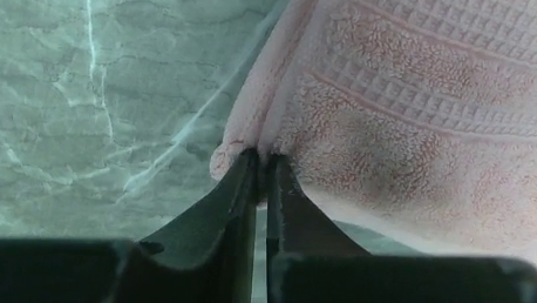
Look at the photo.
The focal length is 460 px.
Approach-axis distance from fingertips to the pink towel at pixel column 455, row 75, please. (in millimeters) Leave out the unit. Answer: 5
Where does the pink towel at pixel column 455, row 75 sit, left or right, with respect to the gripper? Answer: right
